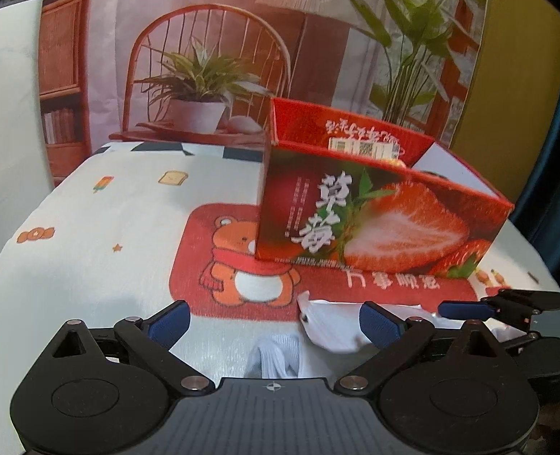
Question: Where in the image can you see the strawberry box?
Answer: x=370, y=219

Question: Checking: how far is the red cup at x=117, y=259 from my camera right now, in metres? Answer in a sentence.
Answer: I don't see a red cup.

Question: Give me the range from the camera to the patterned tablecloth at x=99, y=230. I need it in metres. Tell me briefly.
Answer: Somewhere near 0.263 meters.

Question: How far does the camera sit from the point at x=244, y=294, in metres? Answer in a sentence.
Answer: It's 0.237 meters away.

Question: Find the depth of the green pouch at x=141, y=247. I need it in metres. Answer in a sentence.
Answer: The camera can't see the green pouch from here.

